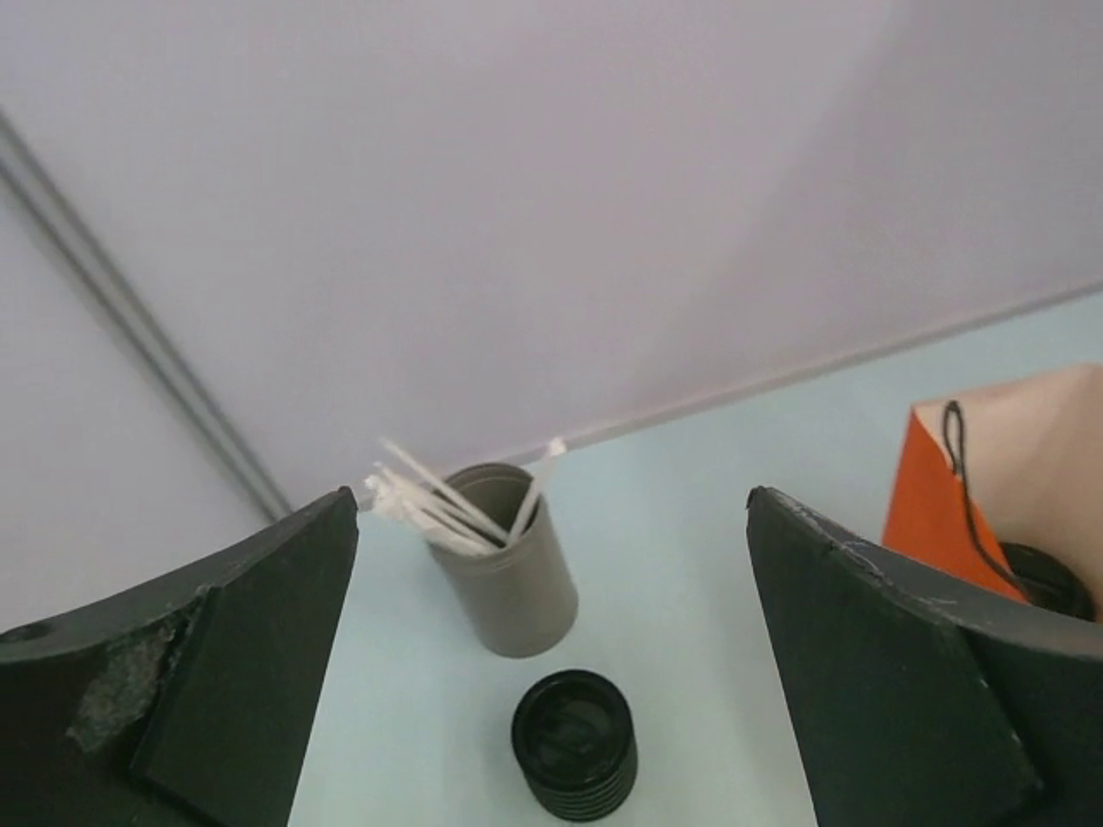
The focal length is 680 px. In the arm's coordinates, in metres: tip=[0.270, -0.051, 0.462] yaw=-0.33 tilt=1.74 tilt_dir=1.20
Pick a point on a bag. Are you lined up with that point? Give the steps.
Bag: at (997, 490)
Going straight down, the gripper lands: below the picture
Error right in the picture ≈ 0.253 m
Error up in the picture ≈ 0.220 m
Picture right, in the arm's axes = (cos(yaw), sin(yaw)) = (cos(-0.33), sin(-0.33)) = (0.946, -0.324)
Picture up, in the arm's axes = (-sin(yaw), cos(yaw)) = (0.324, 0.946)
Move = error right * picture right + error up * picture up = 0.253 * (0.946, -0.324) + 0.220 * (0.324, 0.946) = (0.311, 0.126) m
New position = tip + move = (0.270, -0.051) + (0.311, 0.126) = (0.581, 0.075) m
Length of the move = sqrt(0.311^2 + 0.126^2) = 0.336 m
Lined up (within 0.02 m)? 0.336 >= 0.02, so no
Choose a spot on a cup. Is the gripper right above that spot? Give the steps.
Cup: at (519, 598)
Going straight down, the gripper lands: below the picture
Error right in the picture ≈ -0.110 m
Error up in the picture ≈ 0.230 m
Picture right, in the arm's axes = (cos(yaw), sin(yaw)) = (cos(-0.33), sin(-0.33)) = (0.946, -0.324)
Picture up, in the arm's axes = (-sin(yaw), cos(yaw)) = (0.324, 0.946)
Move = error right * picture right + error up * picture up = -0.110 * (0.946, -0.324) + 0.230 * (0.324, 0.946) = (-0.030, 0.253) m
New position = tip + move = (0.270, -0.051) + (-0.030, 0.253) = (0.240, 0.202) m
Length of the move = sqrt((-0.030)^2 + 0.253^2) = 0.255 m
Lined up (within 0.02 m)? 0.255 >= 0.02, so no
